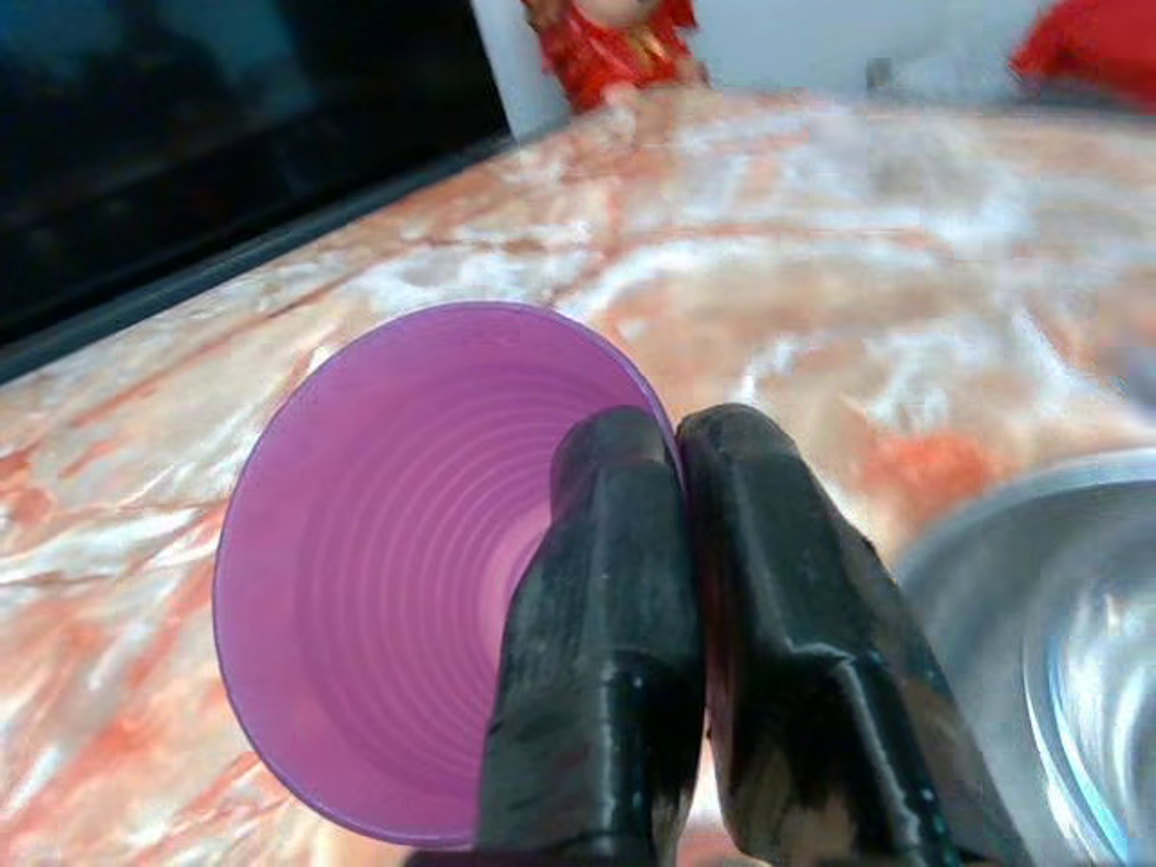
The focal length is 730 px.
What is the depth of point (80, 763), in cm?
26.0
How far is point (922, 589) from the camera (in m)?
0.202
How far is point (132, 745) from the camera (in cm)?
26.2
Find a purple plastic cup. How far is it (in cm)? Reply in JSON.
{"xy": [387, 522], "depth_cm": 14.0}
